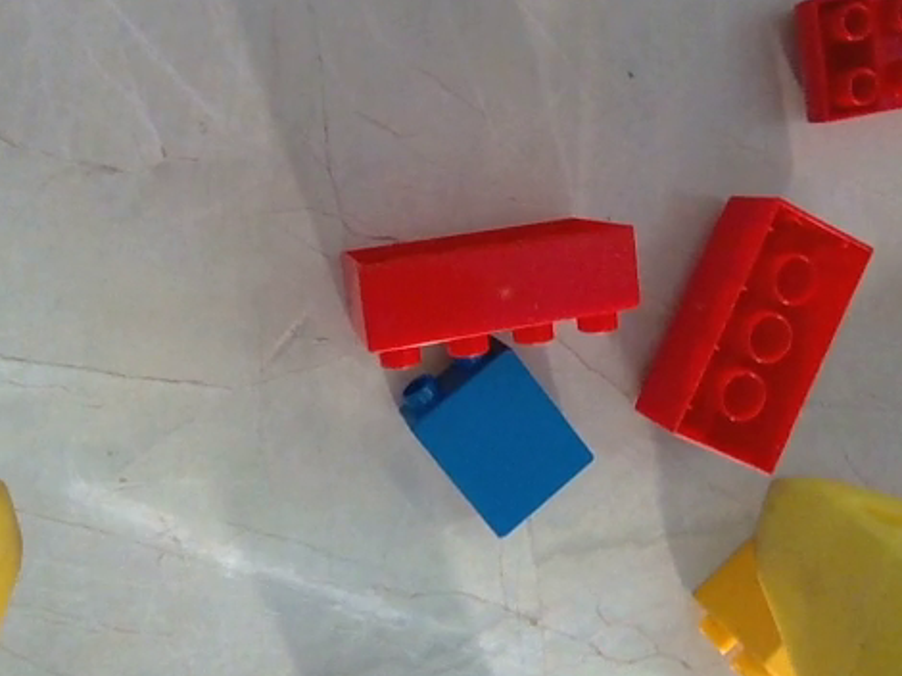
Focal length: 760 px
(1) If you slide a card upward over the picture from the bottom, which of the blue brick at [498, 438] or the long red brick at [492, 285] disappears later?
A: the long red brick B: the blue brick
Solution: A: the long red brick
(2) Measuring distance in pixels from the image's bottom edge, which of the long red brick at [492, 285] or the blue brick at [498, 438] is farther?
A: the long red brick B: the blue brick
Solution: A: the long red brick
